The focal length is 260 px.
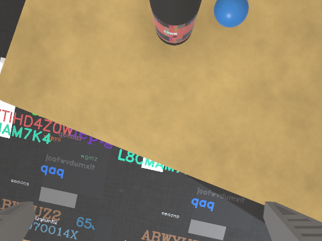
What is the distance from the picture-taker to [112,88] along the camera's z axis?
0.354 meters

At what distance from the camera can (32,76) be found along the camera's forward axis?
357mm

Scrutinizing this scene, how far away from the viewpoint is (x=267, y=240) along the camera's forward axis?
365 mm

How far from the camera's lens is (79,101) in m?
0.358

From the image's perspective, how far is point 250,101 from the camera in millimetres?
348

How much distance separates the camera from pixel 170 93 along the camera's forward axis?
0.352m

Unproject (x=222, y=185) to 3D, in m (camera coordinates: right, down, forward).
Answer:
(0.087, 0.092, 0.360)

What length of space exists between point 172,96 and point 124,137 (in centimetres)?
8.8

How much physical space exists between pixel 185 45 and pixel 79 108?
0.170 m

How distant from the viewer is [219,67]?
0.346m

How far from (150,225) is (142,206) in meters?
0.030

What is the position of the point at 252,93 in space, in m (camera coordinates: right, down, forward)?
(0.126, -0.037, 0.347)

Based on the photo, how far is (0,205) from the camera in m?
0.375

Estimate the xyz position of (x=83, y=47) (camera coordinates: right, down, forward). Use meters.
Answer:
(-0.104, -0.099, 0.351)

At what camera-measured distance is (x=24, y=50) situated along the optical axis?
13.96 inches

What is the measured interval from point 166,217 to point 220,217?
0.077m
